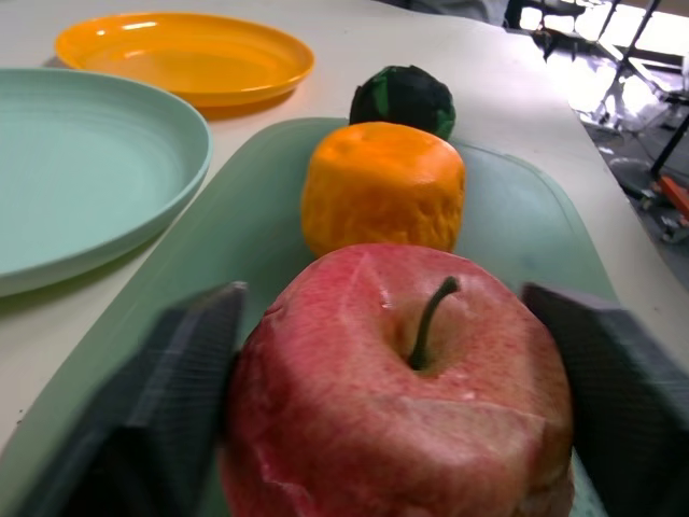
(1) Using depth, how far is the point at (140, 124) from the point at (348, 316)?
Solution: 9.5 in
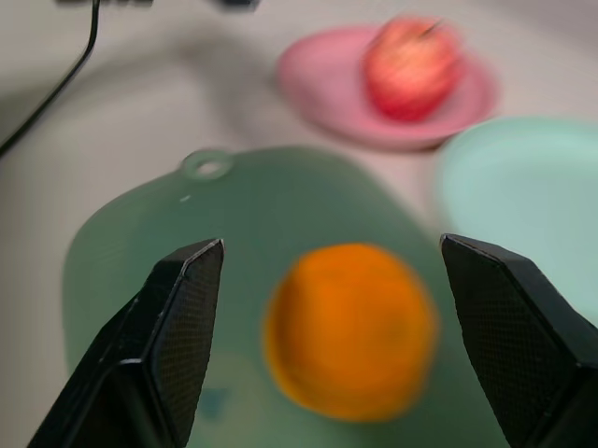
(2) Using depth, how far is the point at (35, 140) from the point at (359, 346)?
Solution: 11.7 in
